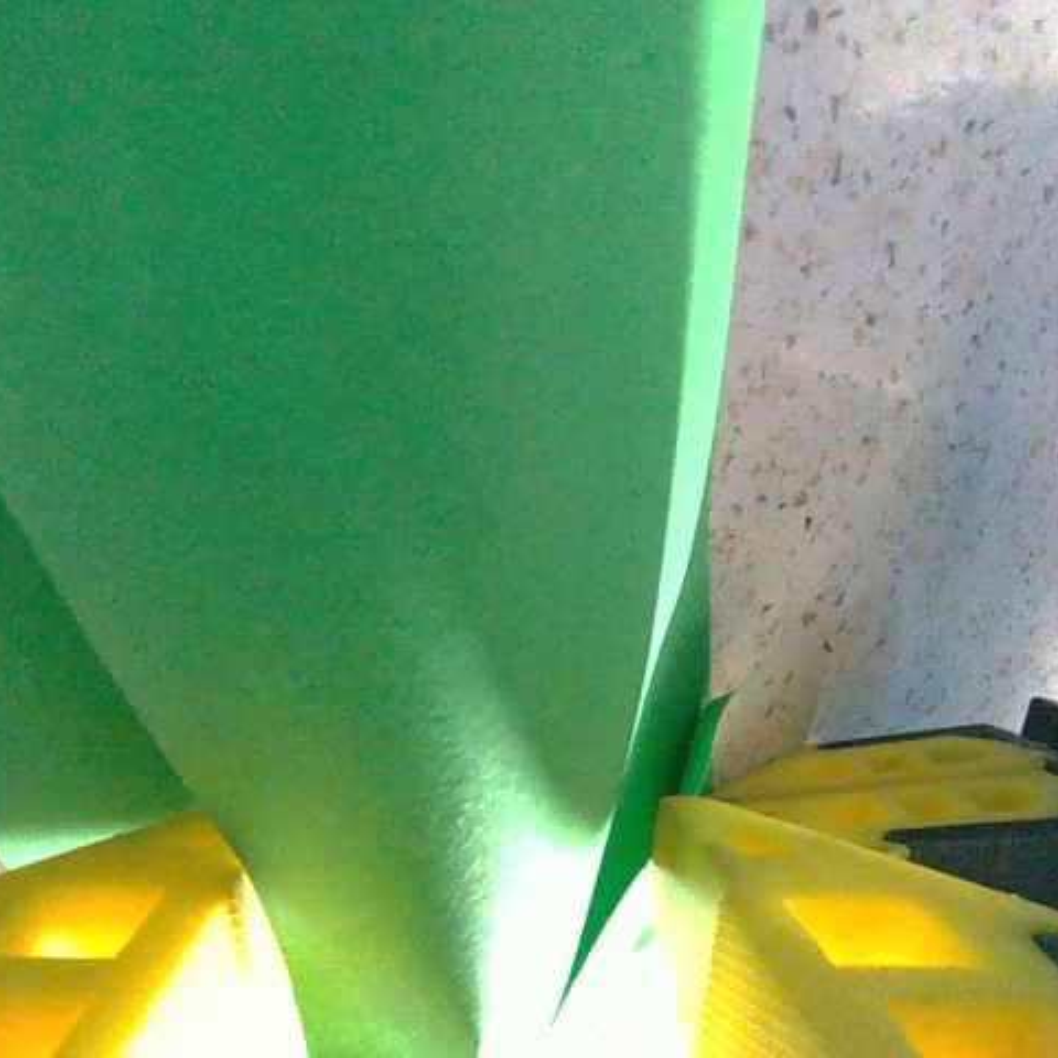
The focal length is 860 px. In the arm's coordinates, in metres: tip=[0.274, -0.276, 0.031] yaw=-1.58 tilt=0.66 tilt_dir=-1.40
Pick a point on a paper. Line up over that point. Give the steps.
Paper: pixel (314, 397)
Going straight down, the gripper lands at: (431, 801)
Error right in the image ≈ -0.007 m
Error up in the image ≈ 0.047 m
Image right, in the arm's axes = (cos(yaw), sin(yaw)) = (cos(-1.58), sin(-1.58)) = (-0.009, -1.000)
Image up, in the arm's axes = (-sin(yaw), cos(yaw)) = (1.000, -0.009)
Move = error right × image right + error up × image up = -0.007 × (-0.009, -1.000) + 0.047 × (1.000, -0.009) = (0.047, 0.007) m
Target = tip + move = (0.274, -0.276) + (0.047, 0.007) = (0.321, -0.269) m
Distance to move = √(0.047² + 0.007²) = 0.048 m
Lined up before the move (within 0.02 m)? 0.048 ≥ 0.02, so no
